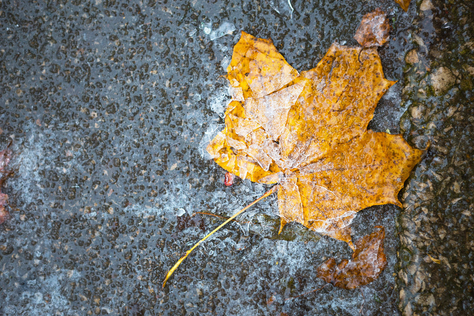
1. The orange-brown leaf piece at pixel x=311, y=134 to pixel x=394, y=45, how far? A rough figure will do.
Roughly 74 mm
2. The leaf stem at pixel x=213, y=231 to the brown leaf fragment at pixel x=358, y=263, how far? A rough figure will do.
Roughly 91 mm
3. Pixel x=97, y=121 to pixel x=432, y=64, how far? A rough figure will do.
Roughly 203 mm
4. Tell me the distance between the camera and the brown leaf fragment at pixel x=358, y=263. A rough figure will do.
Roughly 188 mm
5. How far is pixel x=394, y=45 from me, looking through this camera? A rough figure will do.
Roughly 182 mm
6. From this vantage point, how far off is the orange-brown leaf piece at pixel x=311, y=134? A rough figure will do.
Roughly 177 mm
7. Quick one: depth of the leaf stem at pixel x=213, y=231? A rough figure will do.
Roughly 189 mm
